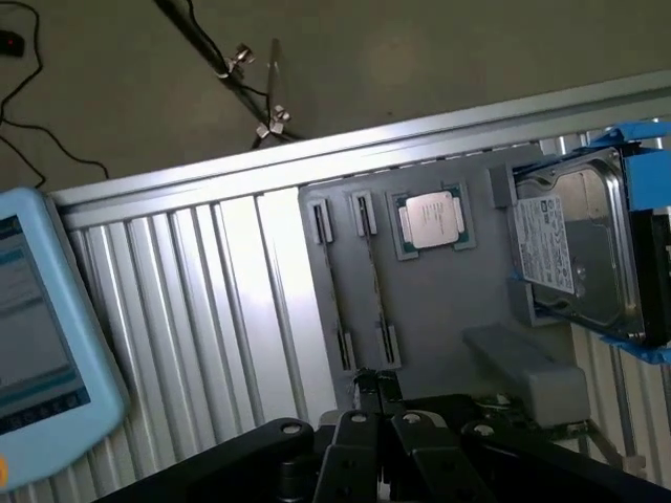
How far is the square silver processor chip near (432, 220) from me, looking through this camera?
Around 33.1 centimetres.
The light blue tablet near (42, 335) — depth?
I'd estimate 33.1 centimetres.
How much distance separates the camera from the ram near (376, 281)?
I'd say 33.9 centimetres.
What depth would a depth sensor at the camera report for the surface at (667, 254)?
The surface at (667, 254) sits about 19.6 centimetres away.
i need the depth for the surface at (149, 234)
36.2 centimetres or so.
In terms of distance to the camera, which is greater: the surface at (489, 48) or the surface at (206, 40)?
The surface at (489, 48) is deeper.
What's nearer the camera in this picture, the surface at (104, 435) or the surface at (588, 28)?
Should be the surface at (104, 435).
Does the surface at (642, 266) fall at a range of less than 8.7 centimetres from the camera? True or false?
False.
